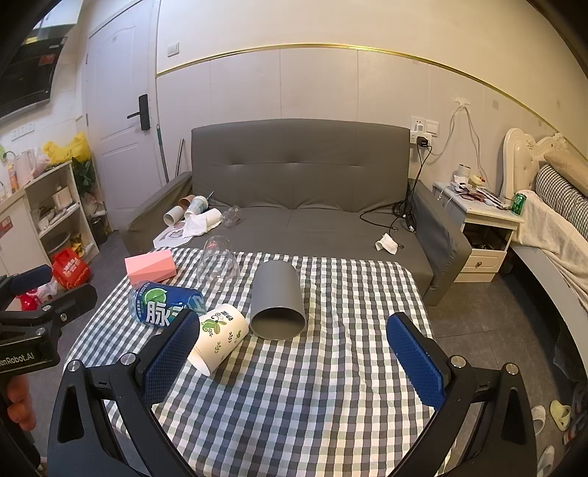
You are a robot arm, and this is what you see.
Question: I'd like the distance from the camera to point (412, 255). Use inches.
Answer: 30.6 inches

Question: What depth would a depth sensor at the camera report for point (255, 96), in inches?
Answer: 38.7 inches

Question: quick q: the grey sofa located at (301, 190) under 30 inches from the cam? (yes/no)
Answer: no

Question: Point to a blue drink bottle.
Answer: (163, 300)

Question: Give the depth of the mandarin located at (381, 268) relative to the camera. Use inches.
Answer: not found

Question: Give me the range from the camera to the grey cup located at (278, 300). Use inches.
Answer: 10.3 inches

